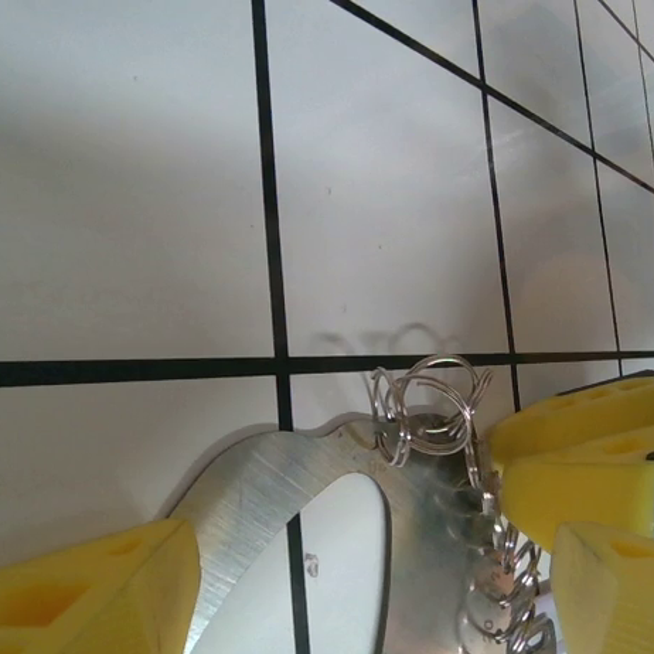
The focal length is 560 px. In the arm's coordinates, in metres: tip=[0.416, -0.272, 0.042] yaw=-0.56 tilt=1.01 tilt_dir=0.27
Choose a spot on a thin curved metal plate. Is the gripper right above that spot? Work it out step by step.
Thin curved metal plate: at (261, 482)
Where the gripper would land: (258, 531)
Error right in the picture ≈ -0.001 m
Error up in the picture ≈ 0.010 m
Picture right, in the arm's axes = (cos(yaw), sin(yaw)) = (cos(-0.56), sin(-0.56)) = (0.847, -0.531)
Picture up, in the arm's axes = (-sin(yaw), cos(yaw)) = (0.531, 0.847)
Move = error right × picture right + error up × picture up = -0.001 × (0.847, -0.531) + 0.010 × (0.531, 0.847) = (0.004, 0.009) m
Target = tip + move = (0.416, -0.272) + (0.004, 0.009) = (0.420, -0.263) m
Length of the move = √(0.004² + 0.009²) = 0.010 m
Lined up (within 0.02 m)? 0.010 < 0.02, so yes
